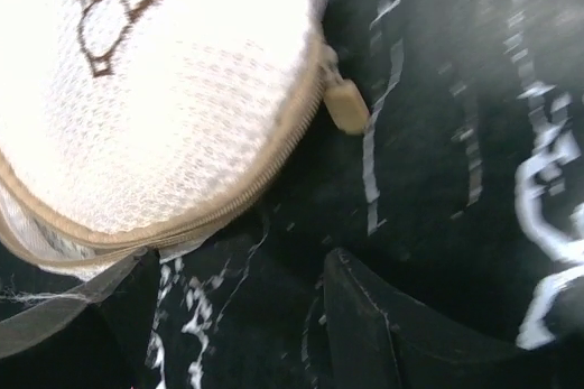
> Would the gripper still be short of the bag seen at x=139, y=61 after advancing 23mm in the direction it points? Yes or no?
Yes
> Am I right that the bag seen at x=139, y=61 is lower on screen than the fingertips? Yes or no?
No
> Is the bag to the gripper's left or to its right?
Left
